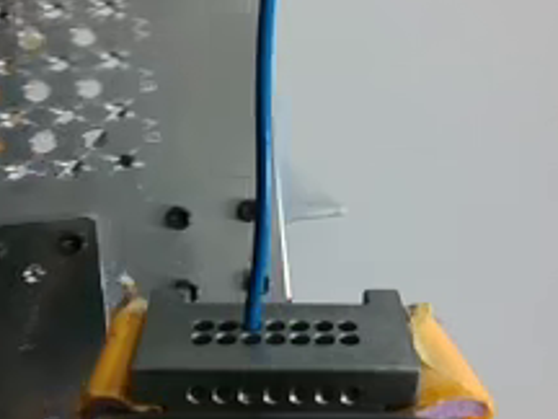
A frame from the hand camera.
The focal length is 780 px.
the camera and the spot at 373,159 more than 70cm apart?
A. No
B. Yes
A
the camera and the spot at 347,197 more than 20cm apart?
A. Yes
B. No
A
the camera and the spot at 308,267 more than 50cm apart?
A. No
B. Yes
A
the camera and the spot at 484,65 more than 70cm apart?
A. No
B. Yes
A
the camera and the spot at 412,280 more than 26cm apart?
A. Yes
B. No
A
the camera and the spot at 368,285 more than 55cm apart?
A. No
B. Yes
A
